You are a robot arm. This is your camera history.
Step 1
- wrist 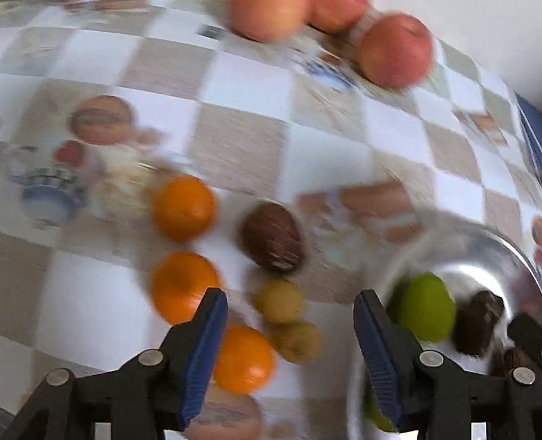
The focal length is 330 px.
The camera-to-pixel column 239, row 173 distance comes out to 21.1 cm.
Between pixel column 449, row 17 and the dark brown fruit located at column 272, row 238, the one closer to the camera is the dark brown fruit located at column 272, row 238.
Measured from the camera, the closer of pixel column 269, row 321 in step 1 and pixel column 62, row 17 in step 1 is pixel column 269, row 321 in step 1.
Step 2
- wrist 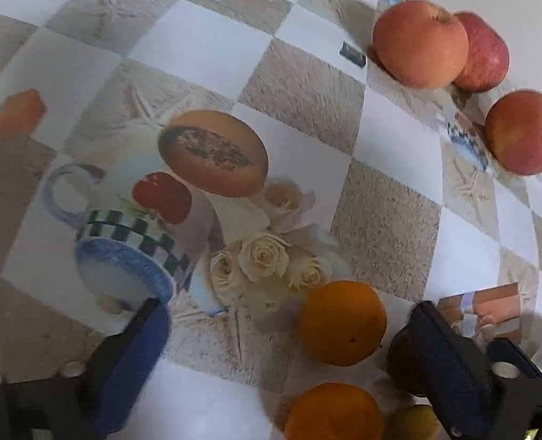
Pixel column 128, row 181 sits 13.1 cm from the camera.
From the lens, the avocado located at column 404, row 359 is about 12.9 cm away.
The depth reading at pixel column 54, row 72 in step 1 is 19.7 cm.
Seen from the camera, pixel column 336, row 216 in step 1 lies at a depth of 21.9 cm.
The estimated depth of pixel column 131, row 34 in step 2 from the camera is 14.9 cm.
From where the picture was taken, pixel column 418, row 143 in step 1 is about 26.3 cm away.
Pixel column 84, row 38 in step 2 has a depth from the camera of 13.9 cm.
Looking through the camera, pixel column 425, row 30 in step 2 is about 16.9 cm away.
